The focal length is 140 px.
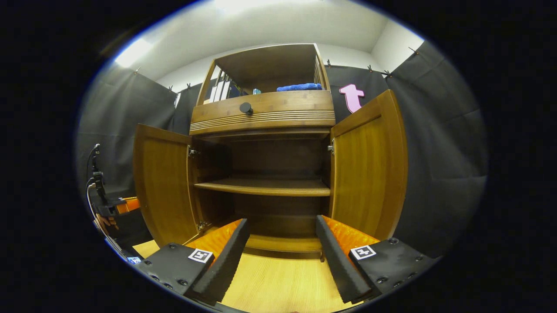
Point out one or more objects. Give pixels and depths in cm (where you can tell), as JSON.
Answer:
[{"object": "light wooden table", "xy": [274, 287]}, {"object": "dark round knob", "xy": [246, 108], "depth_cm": 42.0}, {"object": "inner shelf", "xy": [261, 187], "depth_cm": 53.6}, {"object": "blue cloth", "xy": [300, 87], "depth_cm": 46.8}]

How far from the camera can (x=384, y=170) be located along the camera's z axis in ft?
0.52

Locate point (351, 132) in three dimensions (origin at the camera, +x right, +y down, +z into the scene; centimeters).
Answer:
(16.0, -6.9, 27.6)

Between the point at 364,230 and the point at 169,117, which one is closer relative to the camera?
the point at 364,230

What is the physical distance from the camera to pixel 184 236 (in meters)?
0.41

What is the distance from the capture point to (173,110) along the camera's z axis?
966 mm

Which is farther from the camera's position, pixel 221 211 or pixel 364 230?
pixel 221 211

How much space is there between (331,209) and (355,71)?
1.22 metres

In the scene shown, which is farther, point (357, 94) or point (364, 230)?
point (357, 94)

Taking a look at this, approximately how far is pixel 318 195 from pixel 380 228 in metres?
0.29

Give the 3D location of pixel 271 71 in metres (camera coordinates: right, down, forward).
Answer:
(-0.050, -0.638, 0.715)

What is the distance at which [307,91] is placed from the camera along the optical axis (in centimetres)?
43.5

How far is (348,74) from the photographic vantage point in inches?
33.03

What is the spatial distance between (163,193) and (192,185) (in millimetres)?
170

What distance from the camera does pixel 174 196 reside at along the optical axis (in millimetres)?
415

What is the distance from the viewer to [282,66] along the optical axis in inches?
26.21

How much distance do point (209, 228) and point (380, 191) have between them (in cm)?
77.3

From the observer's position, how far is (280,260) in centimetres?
50.5
